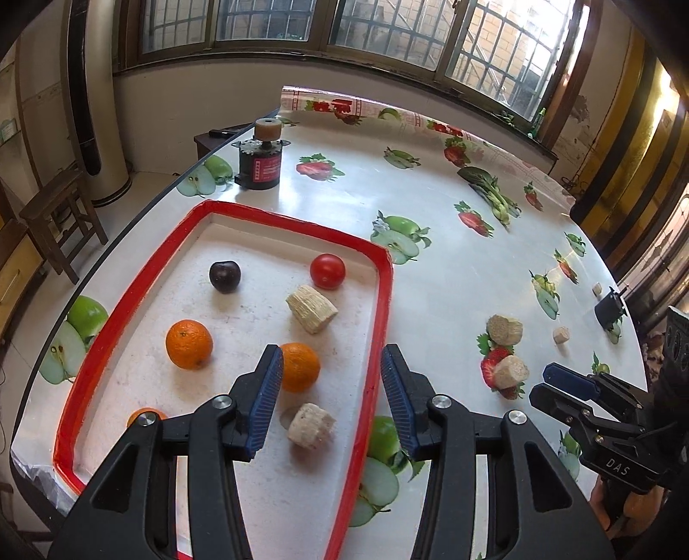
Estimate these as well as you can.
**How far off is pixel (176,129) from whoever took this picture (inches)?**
50.6 inches

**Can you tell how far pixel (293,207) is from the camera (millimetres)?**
320 millimetres

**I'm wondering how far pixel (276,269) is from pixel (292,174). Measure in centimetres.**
18.9 centimetres

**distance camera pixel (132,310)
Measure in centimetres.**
17.8 centimetres

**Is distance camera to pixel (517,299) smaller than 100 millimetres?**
no

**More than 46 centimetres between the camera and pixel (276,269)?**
no

